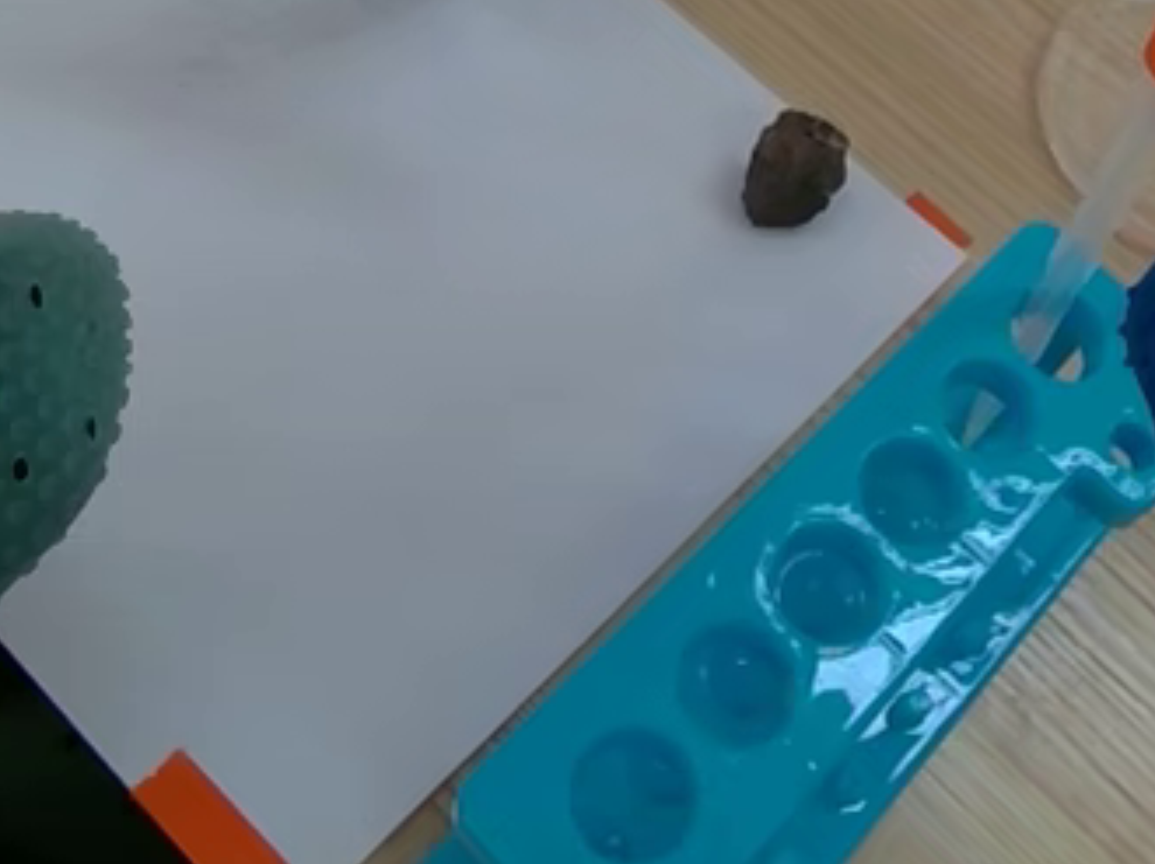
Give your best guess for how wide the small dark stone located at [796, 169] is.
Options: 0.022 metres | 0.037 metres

0.022 metres

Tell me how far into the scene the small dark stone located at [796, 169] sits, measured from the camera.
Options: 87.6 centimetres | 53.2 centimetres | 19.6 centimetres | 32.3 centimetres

32.3 centimetres

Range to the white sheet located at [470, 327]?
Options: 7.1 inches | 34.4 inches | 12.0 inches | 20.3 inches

12.0 inches

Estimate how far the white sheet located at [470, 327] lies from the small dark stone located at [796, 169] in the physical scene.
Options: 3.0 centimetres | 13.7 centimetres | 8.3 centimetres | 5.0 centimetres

8.3 centimetres

